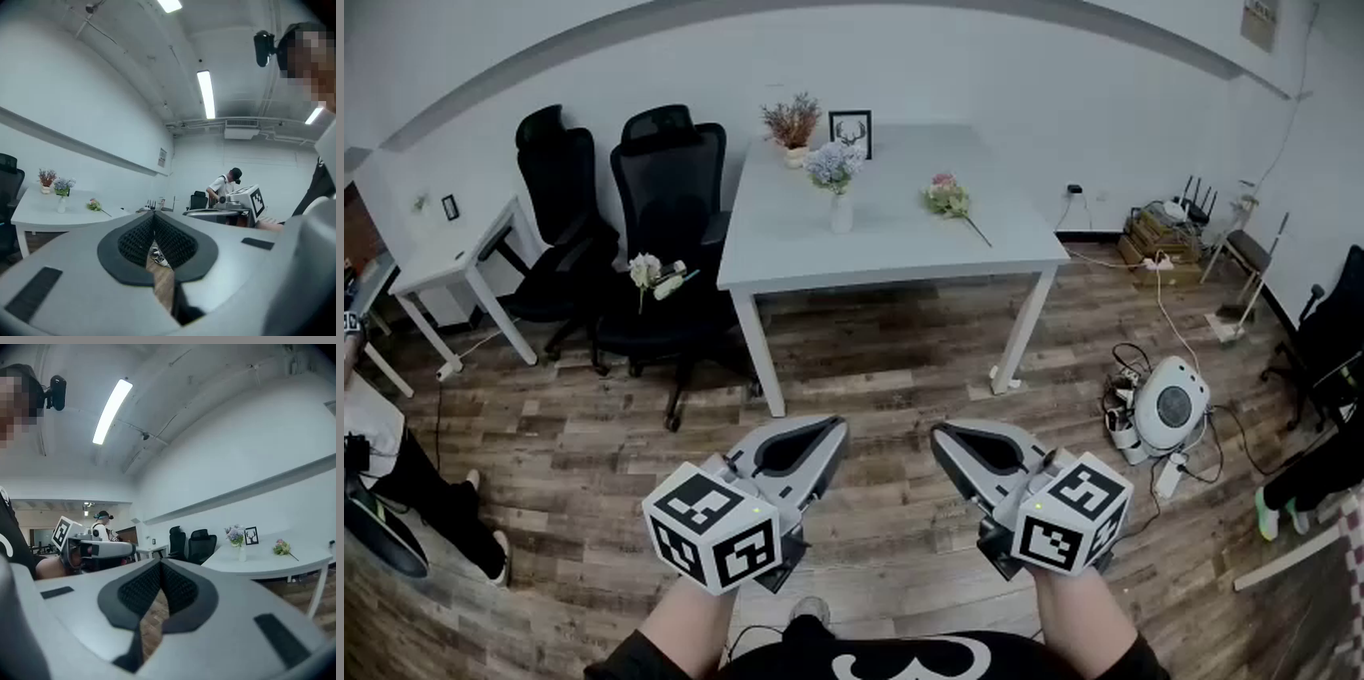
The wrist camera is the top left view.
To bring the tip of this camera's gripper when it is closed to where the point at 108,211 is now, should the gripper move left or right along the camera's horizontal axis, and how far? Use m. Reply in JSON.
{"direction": "left", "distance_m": 0.583}

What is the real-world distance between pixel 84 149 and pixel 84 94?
2.813 feet

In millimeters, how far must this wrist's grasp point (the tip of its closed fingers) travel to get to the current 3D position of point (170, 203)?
3312

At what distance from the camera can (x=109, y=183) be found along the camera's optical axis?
1664mm

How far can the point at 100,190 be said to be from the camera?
148.7 centimetres

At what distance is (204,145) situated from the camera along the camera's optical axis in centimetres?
331.6

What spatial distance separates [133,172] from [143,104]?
1.699 m

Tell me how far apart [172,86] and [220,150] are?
2.338 m

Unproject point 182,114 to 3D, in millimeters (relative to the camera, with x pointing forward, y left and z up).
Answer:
(2727, -449, 1578)

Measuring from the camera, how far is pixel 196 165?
10.672ft

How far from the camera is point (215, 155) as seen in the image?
309.0 cm

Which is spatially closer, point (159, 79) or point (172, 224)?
point (172, 224)

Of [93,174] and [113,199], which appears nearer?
[93,174]

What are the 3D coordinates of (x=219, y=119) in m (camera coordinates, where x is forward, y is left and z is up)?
(2.495, -1.472, 1.346)

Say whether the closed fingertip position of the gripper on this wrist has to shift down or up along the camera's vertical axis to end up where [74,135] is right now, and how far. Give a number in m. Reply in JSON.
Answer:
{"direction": "up", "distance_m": 0.497}

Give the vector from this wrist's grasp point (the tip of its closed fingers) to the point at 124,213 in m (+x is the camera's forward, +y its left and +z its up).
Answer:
(0.827, 0.447, -0.445)

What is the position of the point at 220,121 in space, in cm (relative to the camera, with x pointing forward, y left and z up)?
(262.9, -155.9, 133.4)

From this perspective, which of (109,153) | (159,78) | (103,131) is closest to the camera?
(103,131)

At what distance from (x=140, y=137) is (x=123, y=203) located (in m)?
1.540

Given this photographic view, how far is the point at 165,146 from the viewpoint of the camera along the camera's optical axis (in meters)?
3.156

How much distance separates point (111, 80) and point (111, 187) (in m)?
2.072

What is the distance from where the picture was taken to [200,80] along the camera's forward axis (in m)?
1.283

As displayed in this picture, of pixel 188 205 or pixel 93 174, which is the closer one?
pixel 93 174

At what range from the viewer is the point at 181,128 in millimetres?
3160

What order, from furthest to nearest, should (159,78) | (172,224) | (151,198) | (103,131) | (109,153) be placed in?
(151,198) → (159,78) → (109,153) → (103,131) → (172,224)

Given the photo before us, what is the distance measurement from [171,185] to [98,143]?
263.8 cm

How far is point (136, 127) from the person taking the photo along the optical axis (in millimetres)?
1990
